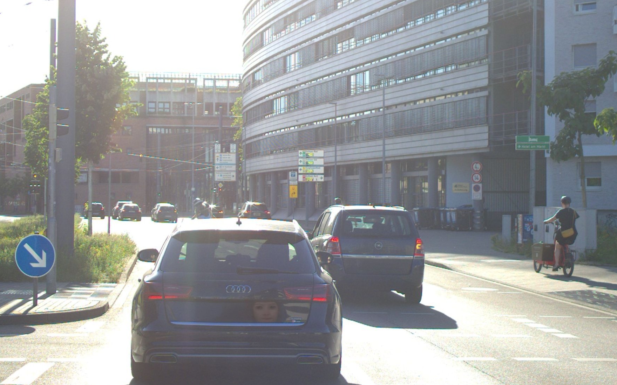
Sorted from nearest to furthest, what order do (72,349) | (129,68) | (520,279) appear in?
(72,349) < (520,279) < (129,68)

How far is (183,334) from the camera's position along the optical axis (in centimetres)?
939

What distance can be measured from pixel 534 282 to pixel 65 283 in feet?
40.7

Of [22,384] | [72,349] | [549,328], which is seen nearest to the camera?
[22,384]

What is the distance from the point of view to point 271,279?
9494mm

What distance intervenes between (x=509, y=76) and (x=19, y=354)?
177ft

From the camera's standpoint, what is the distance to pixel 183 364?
30.5 ft

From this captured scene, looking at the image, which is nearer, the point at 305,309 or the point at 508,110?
the point at 305,309

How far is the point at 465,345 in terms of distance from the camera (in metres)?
14.9

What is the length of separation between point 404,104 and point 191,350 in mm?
67863

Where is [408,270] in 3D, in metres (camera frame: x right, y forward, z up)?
(1.58, 19.07, -1.23)

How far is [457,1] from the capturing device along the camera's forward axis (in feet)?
227

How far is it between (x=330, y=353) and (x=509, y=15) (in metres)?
56.9

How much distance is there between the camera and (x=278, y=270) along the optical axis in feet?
30.7

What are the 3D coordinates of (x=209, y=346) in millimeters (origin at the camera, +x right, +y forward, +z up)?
(-760, 9246, -1178)

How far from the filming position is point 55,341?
1424 centimetres

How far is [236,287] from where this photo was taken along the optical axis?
9.42 m

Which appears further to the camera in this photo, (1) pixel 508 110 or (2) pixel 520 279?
(1) pixel 508 110

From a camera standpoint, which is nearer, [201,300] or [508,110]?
[201,300]

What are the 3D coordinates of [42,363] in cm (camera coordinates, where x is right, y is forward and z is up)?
(-266, 1203, -170)

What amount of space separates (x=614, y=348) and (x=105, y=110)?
21748 mm

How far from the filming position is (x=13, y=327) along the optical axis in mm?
15493

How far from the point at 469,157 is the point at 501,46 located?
6.75m
